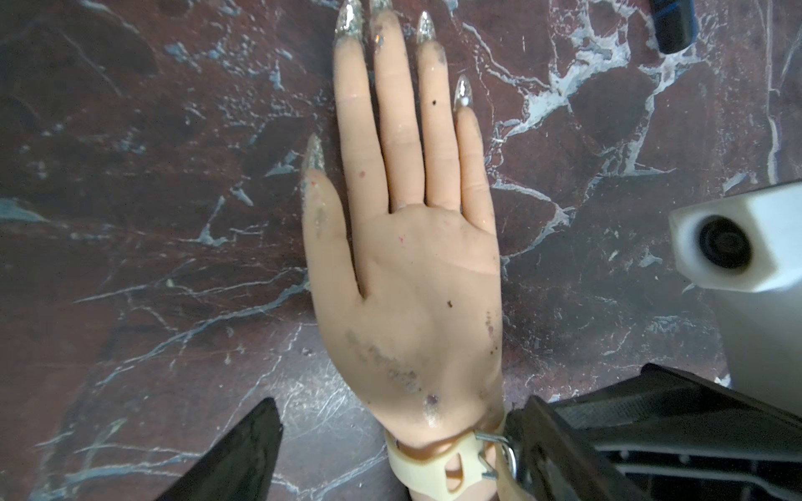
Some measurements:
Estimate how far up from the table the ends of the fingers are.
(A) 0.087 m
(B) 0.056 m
(B)
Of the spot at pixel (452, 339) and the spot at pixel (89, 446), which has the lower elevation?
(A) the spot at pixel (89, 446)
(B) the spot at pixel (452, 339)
(A)
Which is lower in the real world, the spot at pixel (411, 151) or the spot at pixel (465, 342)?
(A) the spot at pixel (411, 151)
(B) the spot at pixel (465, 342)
(A)
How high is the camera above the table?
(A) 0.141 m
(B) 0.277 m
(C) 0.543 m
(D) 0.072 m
(A)
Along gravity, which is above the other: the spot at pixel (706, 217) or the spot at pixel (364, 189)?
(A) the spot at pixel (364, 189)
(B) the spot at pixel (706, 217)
(B)
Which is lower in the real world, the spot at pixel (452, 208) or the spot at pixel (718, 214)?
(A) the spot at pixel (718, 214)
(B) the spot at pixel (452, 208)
(B)
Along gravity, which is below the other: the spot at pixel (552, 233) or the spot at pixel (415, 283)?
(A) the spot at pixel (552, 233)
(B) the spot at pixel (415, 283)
(A)
